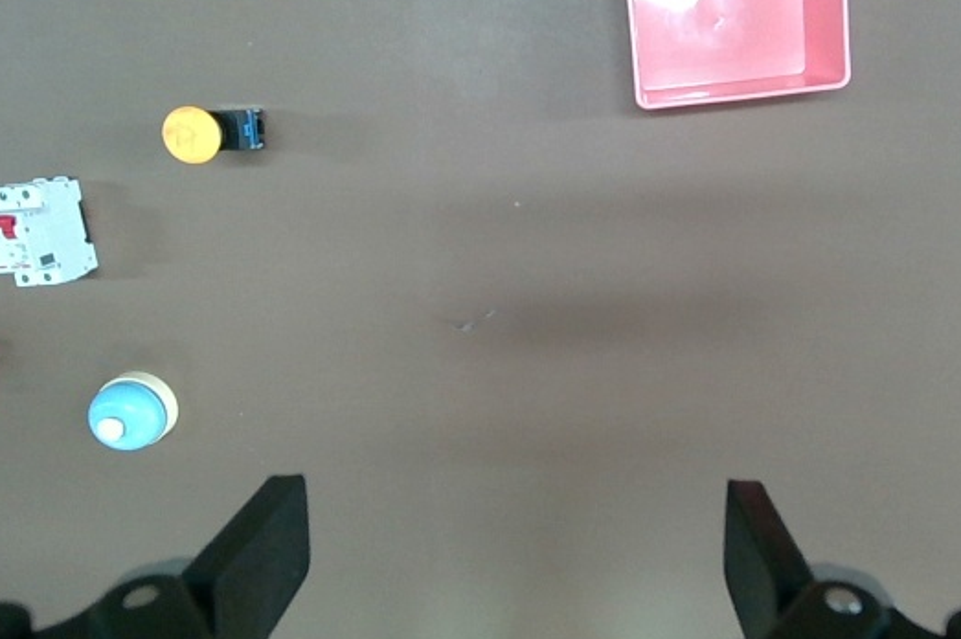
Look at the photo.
<question>Up or down from the gripper's aim in the wrist cam: how far to the yellow button?</question>
<answer>up: 4 inches</answer>
<question>Please report the left/right offset of the yellow button from the gripper.</question>
<answer>left: 10 inches</answer>
<question>Suppose you drive the end effector forward by 20 inches. Would you still come up short of the yellow button?</question>
<answer>no</answer>
